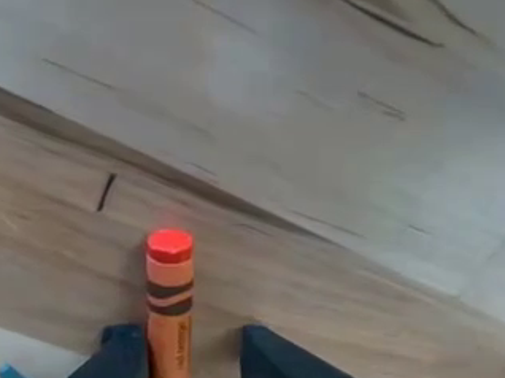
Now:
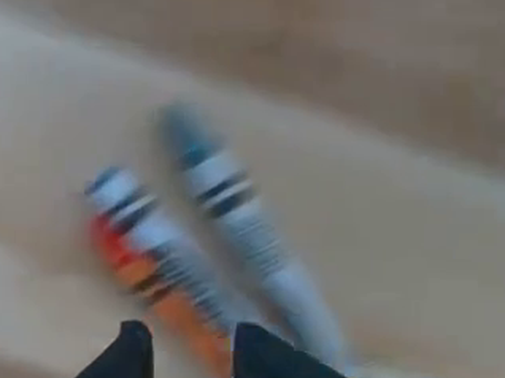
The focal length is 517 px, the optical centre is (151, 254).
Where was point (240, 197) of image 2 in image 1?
out of view
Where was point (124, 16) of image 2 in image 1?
out of view
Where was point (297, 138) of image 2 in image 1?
out of view
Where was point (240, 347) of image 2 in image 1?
on the gripper
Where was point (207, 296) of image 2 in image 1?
out of view
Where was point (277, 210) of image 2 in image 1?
out of view
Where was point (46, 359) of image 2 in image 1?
out of view
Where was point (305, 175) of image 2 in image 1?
out of view
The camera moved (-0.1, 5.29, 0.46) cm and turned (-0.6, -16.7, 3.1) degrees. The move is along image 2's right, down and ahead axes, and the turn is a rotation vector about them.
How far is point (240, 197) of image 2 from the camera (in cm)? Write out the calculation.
In image 1: out of view, so can't triangulate
Depth by eye ≈ 11.3 cm
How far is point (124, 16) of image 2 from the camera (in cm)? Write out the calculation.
In image 1: out of view, so can't triangulate
Depth by eye ≈ 9.8 cm
